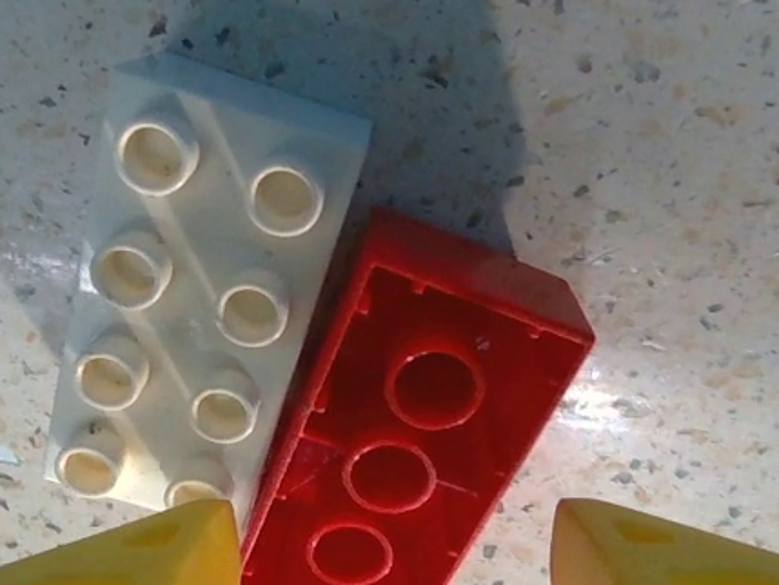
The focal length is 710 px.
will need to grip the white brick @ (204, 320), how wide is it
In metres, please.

The width of the white brick @ (204, 320) is 0.030 m.

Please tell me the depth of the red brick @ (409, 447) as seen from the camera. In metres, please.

The red brick @ (409, 447) appears at a camera distance of 0.098 m.

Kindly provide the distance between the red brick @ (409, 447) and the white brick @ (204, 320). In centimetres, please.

distance from the red brick @ (409, 447) to the white brick @ (204, 320) is roughly 3.3 cm

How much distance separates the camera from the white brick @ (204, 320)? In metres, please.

The white brick @ (204, 320) appears at a camera distance of 0.095 m.

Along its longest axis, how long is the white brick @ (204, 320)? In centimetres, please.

Based on the photo, the length of the white brick @ (204, 320) is estimated at 6.4 cm.

